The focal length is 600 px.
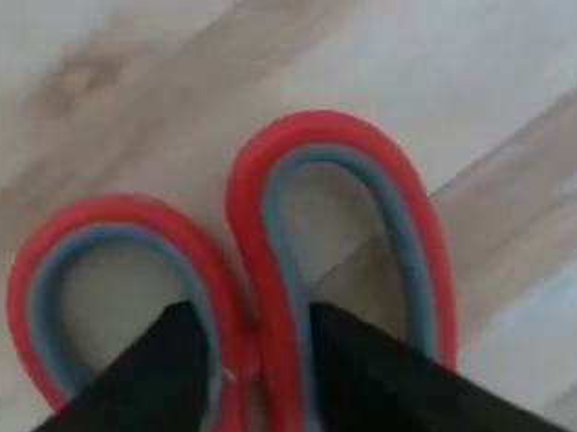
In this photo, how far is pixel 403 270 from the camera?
0.09 metres

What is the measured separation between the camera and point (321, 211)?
0.09 metres

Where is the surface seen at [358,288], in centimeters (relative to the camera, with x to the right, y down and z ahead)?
(1.0, 1.1, 9.2)

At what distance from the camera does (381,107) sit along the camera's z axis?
0.296 ft

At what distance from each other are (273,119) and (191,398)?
40 millimetres

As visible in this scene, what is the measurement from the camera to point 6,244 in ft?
0.26

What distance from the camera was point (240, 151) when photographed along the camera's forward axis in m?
0.08

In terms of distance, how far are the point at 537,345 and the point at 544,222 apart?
0.02 m

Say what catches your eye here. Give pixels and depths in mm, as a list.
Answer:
- red-handled scissors (237, 313): 87 mm

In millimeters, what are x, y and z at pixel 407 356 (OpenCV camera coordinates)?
(16, 19, 83)

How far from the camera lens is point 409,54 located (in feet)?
0.29

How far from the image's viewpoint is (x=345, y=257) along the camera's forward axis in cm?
9.1

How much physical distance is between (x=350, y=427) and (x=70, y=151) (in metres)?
0.06

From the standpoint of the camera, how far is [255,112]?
3.42 inches

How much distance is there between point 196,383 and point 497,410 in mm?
38
